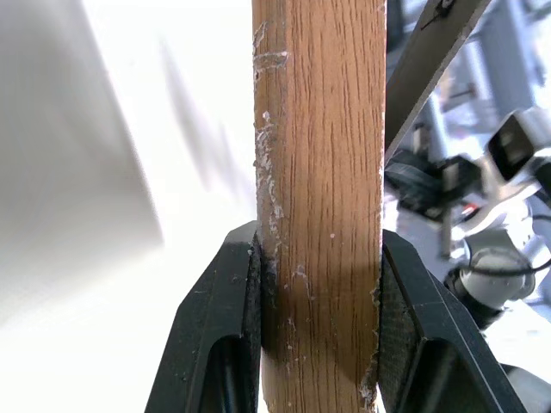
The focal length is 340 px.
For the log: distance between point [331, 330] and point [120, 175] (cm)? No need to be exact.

14

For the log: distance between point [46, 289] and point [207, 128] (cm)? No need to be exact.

18

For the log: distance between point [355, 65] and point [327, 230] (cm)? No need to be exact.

4

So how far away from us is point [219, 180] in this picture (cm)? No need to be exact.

27

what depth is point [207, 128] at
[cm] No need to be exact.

27

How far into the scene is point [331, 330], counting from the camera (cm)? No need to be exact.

7

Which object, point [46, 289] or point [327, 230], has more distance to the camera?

point [46, 289]

